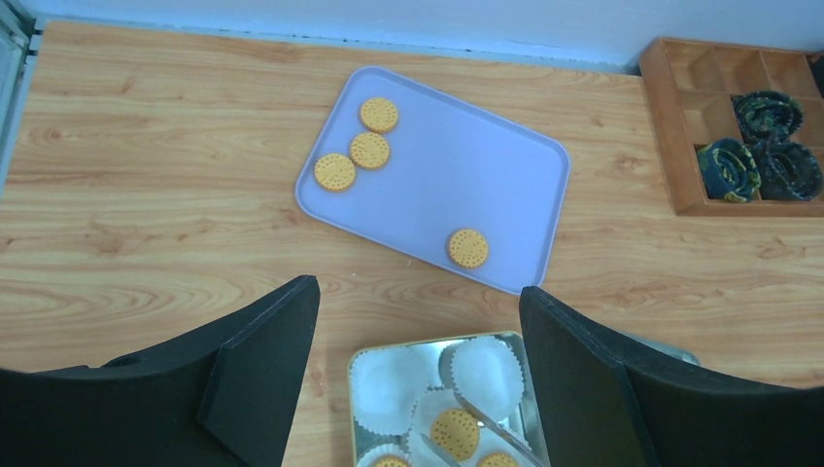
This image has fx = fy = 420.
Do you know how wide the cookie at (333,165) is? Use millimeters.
Roughly 47 millimeters.
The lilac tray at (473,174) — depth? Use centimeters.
I'd estimate 53.0 centimeters.
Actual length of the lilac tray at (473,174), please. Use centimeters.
It measures roughly 31.4 centimeters.
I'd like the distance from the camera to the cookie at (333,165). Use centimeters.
49.2 centimeters from the camera.
